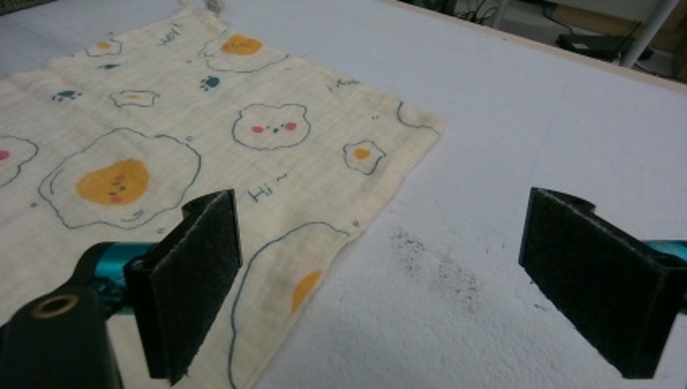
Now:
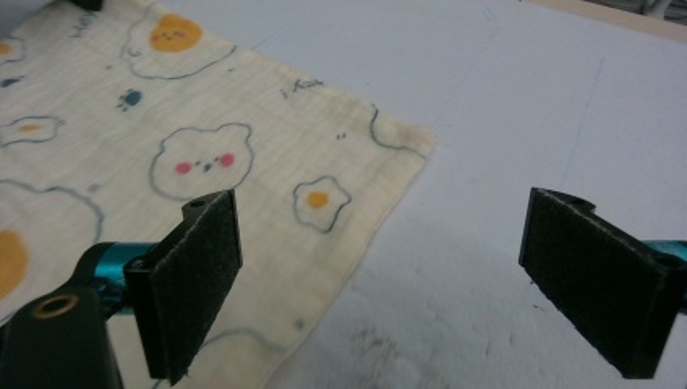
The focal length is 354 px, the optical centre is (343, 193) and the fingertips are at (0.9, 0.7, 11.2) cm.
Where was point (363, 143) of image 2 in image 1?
[392, 122]
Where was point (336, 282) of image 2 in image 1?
[379, 203]
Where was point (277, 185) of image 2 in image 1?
[331, 144]
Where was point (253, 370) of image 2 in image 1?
[327, 244]
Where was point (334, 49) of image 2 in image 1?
[365, 61]
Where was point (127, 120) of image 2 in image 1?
[209, 96]
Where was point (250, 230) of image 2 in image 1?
[313, 170]
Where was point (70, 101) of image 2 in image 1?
[162, 81]
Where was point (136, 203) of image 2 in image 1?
[224, 149]
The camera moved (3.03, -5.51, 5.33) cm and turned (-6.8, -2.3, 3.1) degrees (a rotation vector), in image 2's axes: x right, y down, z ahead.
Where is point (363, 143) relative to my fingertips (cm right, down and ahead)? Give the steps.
Match in image 1: (392, 122)
Lens distortion: small
Without the rotation = (392, 122) rotated by (6.8, 2.3, -3.1) degrees = (403, 73)
Parallax in y = 73 - 143 = -70 px
Pixels from centre = 73 - 193 = -120 px
Depth = (focal length * move down - pixels from centre * move ahead) / parallax = (354 * (-5.51) - (-120) * 5.33) / (-70) = (-1950.54 - (-639.6)) / (-70) = -1310.94 / (-70) = 18.7 cm
Right of the camera = (x - centre x) * depth / focal length = (363 - 343) * 18.7 / 354 = 1.1 cm
Down from the camera = (y - centre y) * depth / focal length = (143 - 193) * 18.7 / 354 = -2.6 cm
From the fingertips = (right, down, depth) - fingertips = (1.1, -2.6, 18.7) - (0.9, 0.7, 11.2) = (0.2, -3.3, 7.5) cm
Would closing now pinch that exact spot? no
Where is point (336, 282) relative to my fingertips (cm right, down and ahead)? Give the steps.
Match in image 1: (379, 203)
Lens distortion: small
Without the rotation = (379, 203) rotated by (6.8, 2.3, -3.1) degrees = (393, 158)
Parallax in y = 158 - 282 = -124 px
Pixels from centre = 158 - 193 = -35 px
Depth = (focal length * move down - pixels from centre * move ahead) / parallax = (354 * (-5.51) - (-35) * 5.33) / (-124) = (-1950.54 - (-186.55)) / (-124) = -1763.99 / (-124) = 14.2 cm
Right of the camera = (x - centre x) * depth / focal length = (336 - 343) * 14.2 / 354 = -0.3 cm
Down from the camera = (y - centre y) * depth / focal length = (282 - 193) * 14.2 / 354 = 3.6 cm
From the fingertips = (right, down, depth) - fingertips = (-0.3, 3.6, 14.2) - (0.9, 0.7, 11.2) = (-1.2, 2.9, 3.0) cm
Would closing now pinch that exact spot? no
